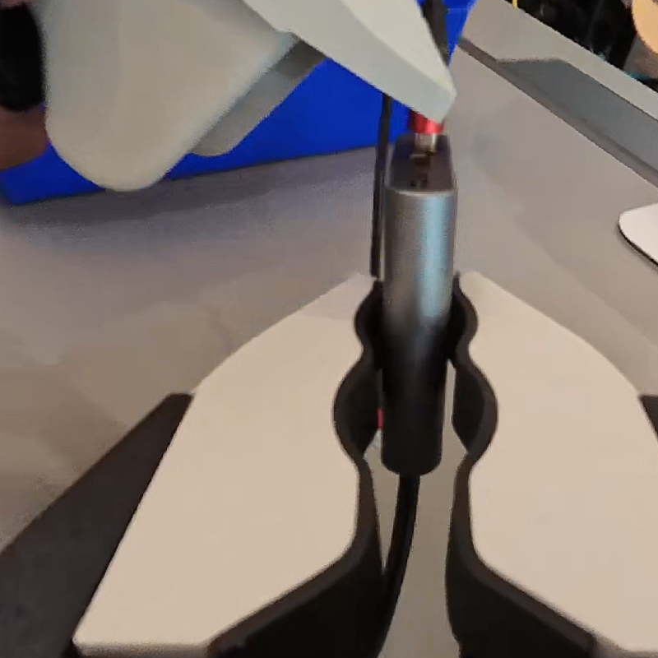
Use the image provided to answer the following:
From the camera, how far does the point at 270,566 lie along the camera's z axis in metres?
0.07

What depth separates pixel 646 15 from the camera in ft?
1.16

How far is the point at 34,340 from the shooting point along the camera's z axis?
0.28m

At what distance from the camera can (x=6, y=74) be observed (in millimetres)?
116

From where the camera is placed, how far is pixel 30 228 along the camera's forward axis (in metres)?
0.33

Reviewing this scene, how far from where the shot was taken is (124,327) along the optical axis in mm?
293

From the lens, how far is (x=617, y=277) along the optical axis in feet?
1.24

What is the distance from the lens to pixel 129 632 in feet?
0.22
